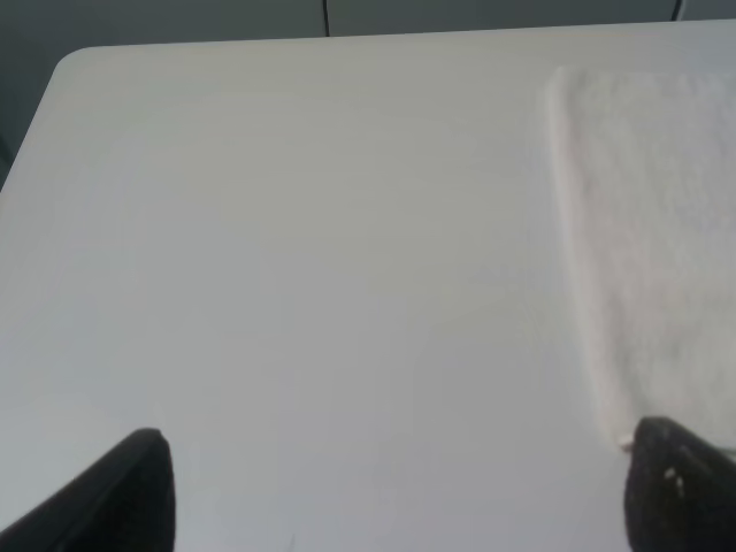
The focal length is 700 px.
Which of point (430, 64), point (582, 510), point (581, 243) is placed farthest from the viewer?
point (430, 64)

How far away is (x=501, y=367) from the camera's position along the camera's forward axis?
1.392 ft

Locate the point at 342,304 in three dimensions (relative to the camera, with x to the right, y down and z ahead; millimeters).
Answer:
(-21, 16, 456)

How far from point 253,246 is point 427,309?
13.1cm

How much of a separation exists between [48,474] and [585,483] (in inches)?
11.56

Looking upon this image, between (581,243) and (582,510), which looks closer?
(582,510)

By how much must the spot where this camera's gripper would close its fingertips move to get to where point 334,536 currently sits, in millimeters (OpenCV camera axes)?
(-24, 103, 241)

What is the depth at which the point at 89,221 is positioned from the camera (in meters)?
0.51

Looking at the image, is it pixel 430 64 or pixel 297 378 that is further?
pixel 430 64

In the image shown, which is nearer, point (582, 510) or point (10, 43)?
point (582, 510)

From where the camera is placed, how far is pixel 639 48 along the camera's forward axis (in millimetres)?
623

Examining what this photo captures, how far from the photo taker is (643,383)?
0.42 m

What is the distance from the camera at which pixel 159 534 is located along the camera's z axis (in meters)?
0.11

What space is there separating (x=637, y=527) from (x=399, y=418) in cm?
28.9

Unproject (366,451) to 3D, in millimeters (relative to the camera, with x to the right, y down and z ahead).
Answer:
(-5, 96, 393)

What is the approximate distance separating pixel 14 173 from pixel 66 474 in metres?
0.26

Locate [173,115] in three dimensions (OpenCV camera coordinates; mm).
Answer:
(-165, -135, 575)

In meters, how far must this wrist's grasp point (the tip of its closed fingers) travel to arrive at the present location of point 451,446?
0.28

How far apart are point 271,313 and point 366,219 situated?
10.3cm

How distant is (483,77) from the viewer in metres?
0.60

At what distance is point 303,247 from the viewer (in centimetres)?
48.6

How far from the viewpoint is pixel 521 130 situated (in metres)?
0.56

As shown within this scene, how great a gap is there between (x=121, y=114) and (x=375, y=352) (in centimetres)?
31.2

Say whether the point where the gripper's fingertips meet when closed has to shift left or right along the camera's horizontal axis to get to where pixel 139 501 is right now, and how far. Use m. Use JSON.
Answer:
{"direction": "left", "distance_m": 0.038}

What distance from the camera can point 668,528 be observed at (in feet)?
0.35

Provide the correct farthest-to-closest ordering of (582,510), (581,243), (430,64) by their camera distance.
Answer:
(430,64), (581,243), (582,510)

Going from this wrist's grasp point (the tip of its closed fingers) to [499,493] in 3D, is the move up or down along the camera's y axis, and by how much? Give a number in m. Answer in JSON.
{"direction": "down", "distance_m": 0.085}
